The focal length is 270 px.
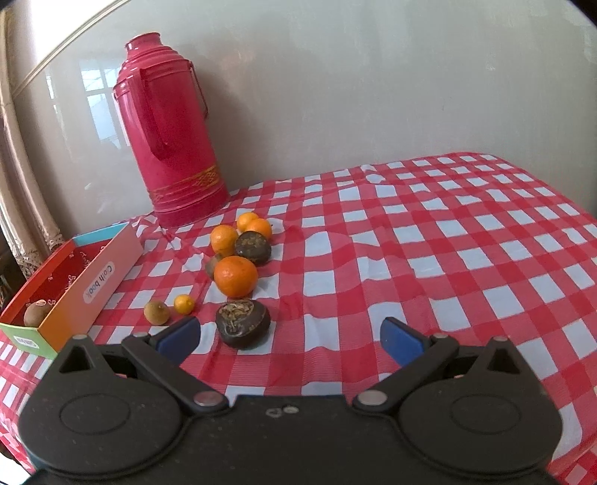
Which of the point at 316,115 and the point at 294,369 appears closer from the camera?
the point at 294,369

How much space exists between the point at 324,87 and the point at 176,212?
1.157 feet

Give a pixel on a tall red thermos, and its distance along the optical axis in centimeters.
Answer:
[169, 130], 37.3 centimeters

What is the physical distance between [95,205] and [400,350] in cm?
79.0

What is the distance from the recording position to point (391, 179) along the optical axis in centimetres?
42.5

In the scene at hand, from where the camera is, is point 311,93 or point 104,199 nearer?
point 311,93

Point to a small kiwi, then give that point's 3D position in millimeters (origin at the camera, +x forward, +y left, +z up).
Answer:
[157,312], at (242, 129, -57)

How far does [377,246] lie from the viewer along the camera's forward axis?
0.282 meters

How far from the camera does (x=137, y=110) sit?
32.3cm

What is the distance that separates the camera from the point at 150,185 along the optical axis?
430 millimetres

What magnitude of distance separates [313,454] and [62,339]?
0.316 m

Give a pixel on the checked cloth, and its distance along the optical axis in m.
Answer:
(448, 242), 0.260 m

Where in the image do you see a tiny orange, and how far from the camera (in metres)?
[184, 303], 0.250 metres

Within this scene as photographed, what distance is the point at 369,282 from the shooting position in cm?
23.2

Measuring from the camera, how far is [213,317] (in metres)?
0.247

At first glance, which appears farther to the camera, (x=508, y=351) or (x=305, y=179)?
(x=305, y=179)

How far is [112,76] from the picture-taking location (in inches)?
17.08

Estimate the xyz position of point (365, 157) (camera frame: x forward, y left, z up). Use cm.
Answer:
(52.1, -15.0, 19.2)

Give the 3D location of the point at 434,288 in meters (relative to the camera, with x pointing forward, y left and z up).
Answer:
(0.214, -0.122, -0.030)

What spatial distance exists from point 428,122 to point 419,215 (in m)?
0.288

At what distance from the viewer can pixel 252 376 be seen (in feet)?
0.610
